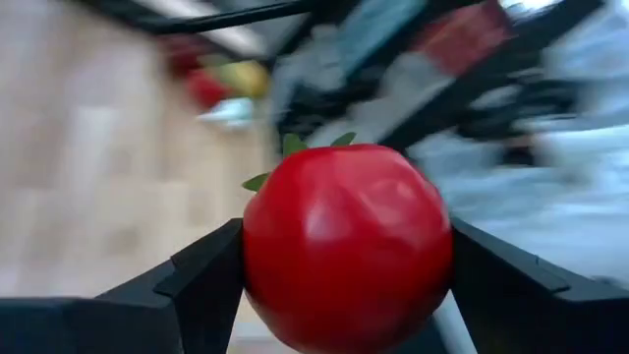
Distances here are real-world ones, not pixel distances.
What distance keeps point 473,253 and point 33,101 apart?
523 millimetres

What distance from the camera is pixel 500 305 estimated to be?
74 mm

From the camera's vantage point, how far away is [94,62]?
48.3 cm

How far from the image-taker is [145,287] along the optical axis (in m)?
0.06

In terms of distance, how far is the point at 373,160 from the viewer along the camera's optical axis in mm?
93

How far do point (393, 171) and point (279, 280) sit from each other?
4.4cm

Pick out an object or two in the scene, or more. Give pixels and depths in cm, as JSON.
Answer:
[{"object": "red tomato", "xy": [346, 245], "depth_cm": 7.9}]

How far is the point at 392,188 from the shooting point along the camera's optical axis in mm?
87

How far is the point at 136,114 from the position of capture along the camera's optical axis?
0.49m

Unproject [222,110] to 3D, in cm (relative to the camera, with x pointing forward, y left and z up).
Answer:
(57.8, 17.1, 12.6)

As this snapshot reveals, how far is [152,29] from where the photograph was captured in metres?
0.58

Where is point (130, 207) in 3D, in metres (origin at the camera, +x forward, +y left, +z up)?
(0.416, 0.245, -0.037)

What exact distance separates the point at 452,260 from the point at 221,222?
17.61 inches

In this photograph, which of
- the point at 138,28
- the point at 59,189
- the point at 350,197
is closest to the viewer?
the point at 350,197

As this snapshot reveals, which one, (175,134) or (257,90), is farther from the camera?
(257,90)

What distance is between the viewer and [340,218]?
8.0cm

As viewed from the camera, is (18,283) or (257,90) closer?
(18,283)

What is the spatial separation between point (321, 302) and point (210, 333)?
2.8 cm
